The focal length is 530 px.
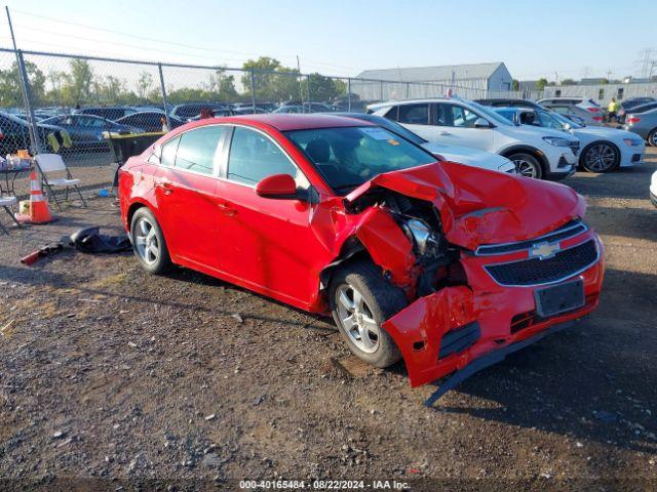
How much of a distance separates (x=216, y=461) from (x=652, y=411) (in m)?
2.42

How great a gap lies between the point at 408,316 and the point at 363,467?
83 centimetres

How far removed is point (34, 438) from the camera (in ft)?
9.80

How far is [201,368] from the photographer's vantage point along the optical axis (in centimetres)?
368

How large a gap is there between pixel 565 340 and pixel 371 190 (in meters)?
1.84

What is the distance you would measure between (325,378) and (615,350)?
2020mm

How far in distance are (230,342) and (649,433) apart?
2.75m

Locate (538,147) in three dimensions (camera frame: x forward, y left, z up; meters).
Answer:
(9.64, -3.82, 1.80)

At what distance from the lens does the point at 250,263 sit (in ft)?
13.9

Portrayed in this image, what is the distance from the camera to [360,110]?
2212 cm

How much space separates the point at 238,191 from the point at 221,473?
89.3 inches

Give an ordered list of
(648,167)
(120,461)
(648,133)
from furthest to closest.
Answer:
1. (648,133)
2. (648,167)
3. (120,461)

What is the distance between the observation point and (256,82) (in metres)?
14.8

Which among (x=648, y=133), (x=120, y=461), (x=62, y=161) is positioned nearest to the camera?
(x=120, y=461)

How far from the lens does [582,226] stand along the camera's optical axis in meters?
3.58

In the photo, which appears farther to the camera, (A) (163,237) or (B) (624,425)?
(A) (163,237)

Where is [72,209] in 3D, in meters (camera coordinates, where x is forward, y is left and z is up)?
(9.09, 4.40, 0.63)

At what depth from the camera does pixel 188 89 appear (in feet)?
42.9

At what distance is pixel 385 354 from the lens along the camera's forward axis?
11.0 ft

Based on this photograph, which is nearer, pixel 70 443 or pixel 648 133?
pixel 70 443

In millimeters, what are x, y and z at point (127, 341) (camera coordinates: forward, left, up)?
(4125, 1564, -748)

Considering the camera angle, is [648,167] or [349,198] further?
[648,167]

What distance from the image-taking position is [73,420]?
3127mm
